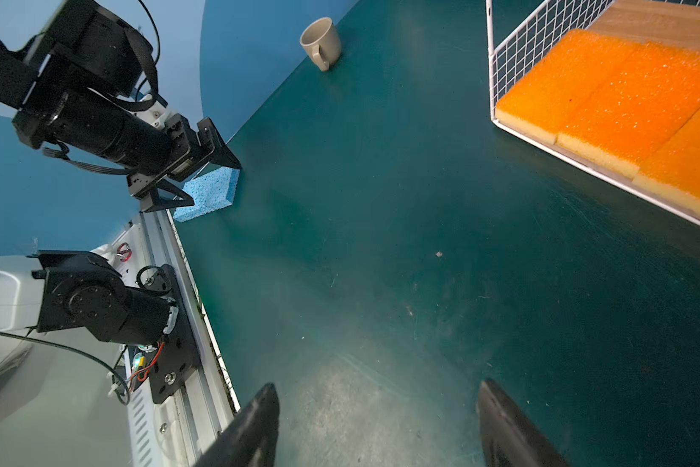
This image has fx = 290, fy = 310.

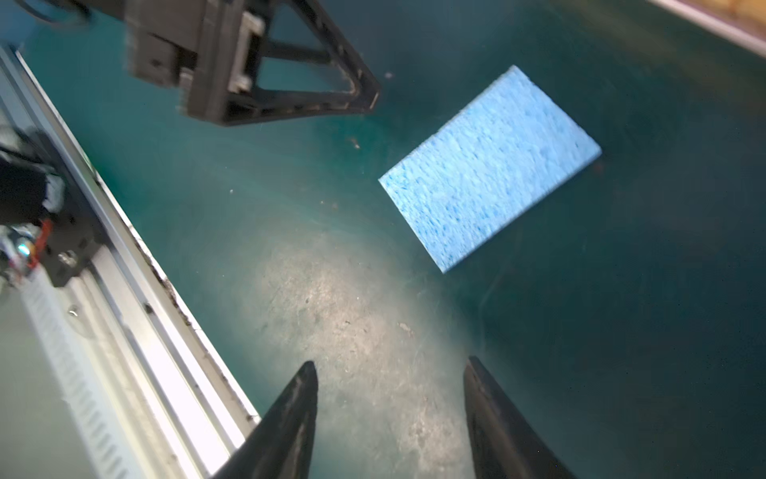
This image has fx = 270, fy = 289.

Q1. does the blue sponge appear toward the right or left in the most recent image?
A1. right

